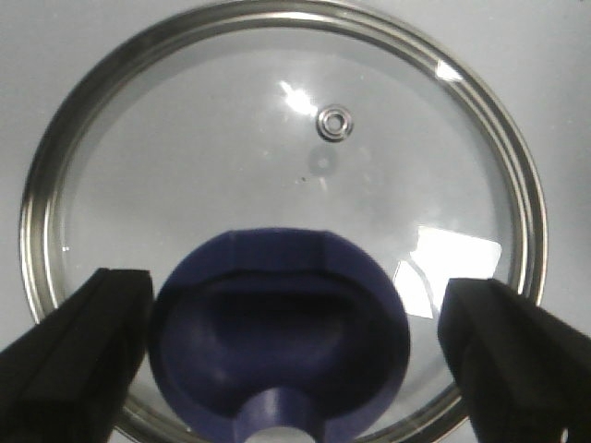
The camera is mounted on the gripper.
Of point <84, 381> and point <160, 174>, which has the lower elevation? point <160, 174>
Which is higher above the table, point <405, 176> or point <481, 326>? point <481, 326>
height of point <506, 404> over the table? 91 mm
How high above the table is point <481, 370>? 80 mm
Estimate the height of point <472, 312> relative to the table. 69 mm
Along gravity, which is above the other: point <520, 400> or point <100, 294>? point <520, 400>
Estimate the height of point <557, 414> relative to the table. 95 mm
